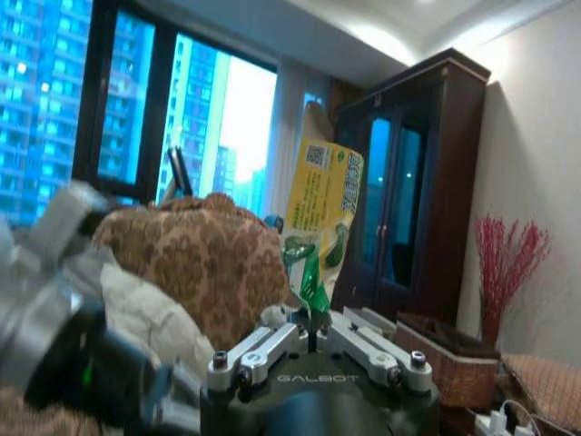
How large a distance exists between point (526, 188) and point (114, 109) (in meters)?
3.199

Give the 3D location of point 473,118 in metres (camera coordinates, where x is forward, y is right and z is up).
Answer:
(1.920, 1.183, 0.508)

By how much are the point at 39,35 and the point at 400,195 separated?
3.004 m

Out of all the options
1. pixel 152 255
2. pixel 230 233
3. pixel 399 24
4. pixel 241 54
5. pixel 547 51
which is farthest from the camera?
pixel 241 54

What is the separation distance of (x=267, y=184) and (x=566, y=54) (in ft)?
7.735

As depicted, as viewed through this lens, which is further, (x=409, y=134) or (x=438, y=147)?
(x=409, y=134)

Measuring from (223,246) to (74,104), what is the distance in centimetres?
238.9

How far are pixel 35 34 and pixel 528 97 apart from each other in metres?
3.563

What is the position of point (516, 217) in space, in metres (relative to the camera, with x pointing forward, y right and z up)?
(1.687, 1.289, 0.018)

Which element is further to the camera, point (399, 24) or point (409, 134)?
point (399, 24)

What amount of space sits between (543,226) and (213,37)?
9.401 feet

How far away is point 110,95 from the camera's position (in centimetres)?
264.6

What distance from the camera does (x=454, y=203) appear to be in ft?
6.197

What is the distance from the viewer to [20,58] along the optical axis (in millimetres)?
2317

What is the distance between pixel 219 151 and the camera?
3.043 m

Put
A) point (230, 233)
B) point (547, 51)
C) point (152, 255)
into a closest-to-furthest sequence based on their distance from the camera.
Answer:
point (152, 255), point (230, 233), point (547, 51)

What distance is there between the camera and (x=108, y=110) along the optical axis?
2655 mm

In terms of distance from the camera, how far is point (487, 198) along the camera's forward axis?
6.111 ft

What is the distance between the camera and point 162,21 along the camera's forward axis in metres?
2.744

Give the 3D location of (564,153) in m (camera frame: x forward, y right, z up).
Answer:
(1.528, 1.417, 0.269)

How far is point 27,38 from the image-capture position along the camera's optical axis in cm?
233.3

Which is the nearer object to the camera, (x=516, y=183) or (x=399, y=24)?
(x=516, y=183)

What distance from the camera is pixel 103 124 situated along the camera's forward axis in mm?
2639
